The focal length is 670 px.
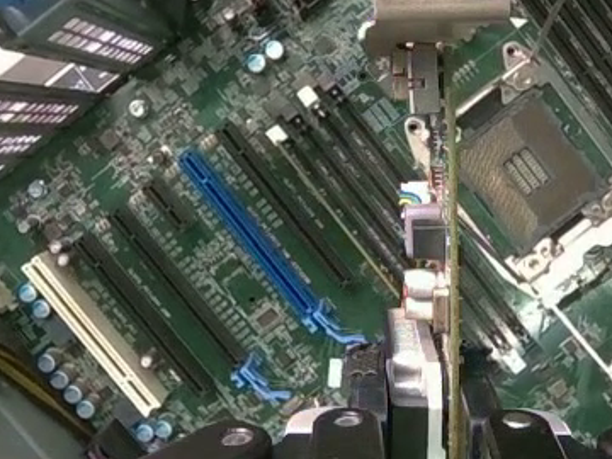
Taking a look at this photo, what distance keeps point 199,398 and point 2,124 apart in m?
0.148

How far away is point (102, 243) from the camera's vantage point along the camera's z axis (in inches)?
12.38

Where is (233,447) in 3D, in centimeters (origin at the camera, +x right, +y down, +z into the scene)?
(-1.0, 3.2, 10.3)

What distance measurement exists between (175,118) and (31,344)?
0.403 ft

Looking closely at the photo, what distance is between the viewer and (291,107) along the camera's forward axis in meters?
0.282

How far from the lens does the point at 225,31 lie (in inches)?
11.68

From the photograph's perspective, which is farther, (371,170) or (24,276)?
(24,276)

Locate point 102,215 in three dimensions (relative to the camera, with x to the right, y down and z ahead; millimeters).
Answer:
(-91, -7, 313)

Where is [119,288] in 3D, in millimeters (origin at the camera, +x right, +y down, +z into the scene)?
(-83, 26, 316)

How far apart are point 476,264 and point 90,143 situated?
182 mm

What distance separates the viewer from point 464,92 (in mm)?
291

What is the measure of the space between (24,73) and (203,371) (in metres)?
0.155

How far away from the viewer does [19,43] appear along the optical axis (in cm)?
20.2

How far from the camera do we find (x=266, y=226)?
30.7cm

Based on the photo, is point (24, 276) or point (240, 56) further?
point (24, 276)

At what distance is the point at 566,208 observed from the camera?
0.294 metres

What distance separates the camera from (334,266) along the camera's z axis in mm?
305

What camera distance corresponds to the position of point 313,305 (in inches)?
12.09

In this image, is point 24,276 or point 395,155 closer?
point 395,155

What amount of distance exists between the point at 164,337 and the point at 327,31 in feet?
0.514

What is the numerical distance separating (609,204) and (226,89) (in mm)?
180
